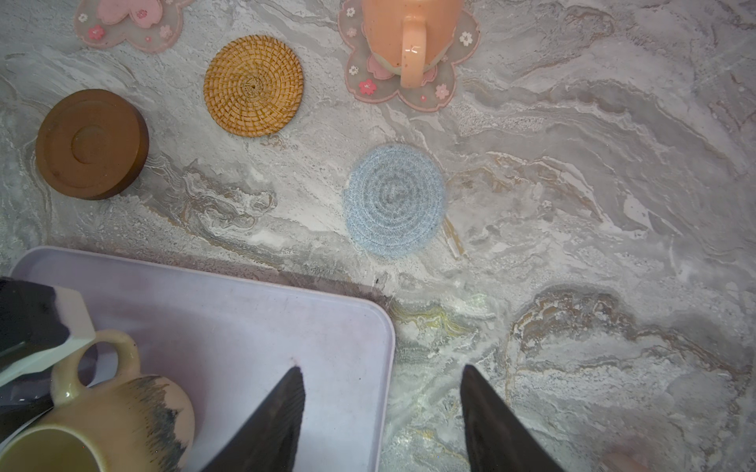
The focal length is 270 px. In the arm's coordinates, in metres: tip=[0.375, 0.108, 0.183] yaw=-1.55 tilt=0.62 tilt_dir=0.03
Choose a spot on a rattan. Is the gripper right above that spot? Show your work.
Rattan: pixel (253, 85)
Where the gripper would land: (379, 316)
Error right in the image ≈ -0.139 m
Error up in the image ≈ 0.222 m
Image right, in the arm's axes = (cos(yaw), sin(yaw)) = (cos(-1.55), sin(-1.55)) = (0.021, -1.000)
Image up, in the arm's axes = (-sin(yaw), cos(yaw)) = (1.000, 0.021)
Move = error right · image right + error up · image up = -0.139 · (0.021, -1.000) + 0.222 · (1.000, 0.021) = (0.219, 0.144) m
Target = tip + move = (0.375, 0.108) + (0.219, 0.144) = (0.594, 0.252) m
Length of the move = √(0.219² + 0.144²) = 0.262 m
Lined up (within 0.02 m)? 0.262 ≥ 0.02, so no
